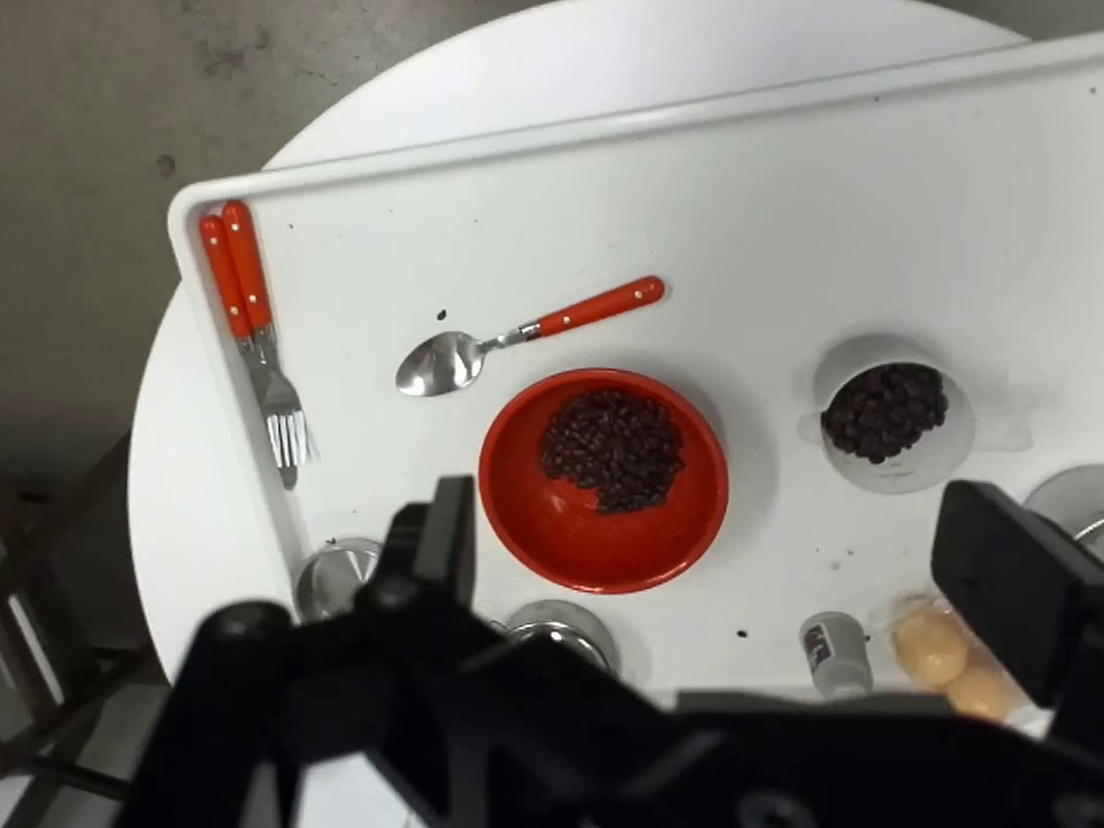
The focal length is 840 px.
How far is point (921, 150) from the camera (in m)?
0.51
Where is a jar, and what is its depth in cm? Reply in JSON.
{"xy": [912, 465], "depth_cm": 57.1}
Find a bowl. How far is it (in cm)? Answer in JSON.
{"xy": [600, 557], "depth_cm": 63.1}
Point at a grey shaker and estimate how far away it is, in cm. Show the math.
Pixel: (836, 653)
Edge pixels: (806, 659), (866, 649)
Size in the image = sqrt((866 - 806)**2 + (659 - 649)**2) = 61 px
Physical size ~ 4.3 cm
Depth = focal length * physical size / size in the image = 840 * 4.3 / 61 = 59.2 cm
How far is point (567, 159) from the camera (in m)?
0.54
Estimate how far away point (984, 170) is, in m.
0.50
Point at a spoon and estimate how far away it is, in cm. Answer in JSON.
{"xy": [445, 365], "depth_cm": 61.6}
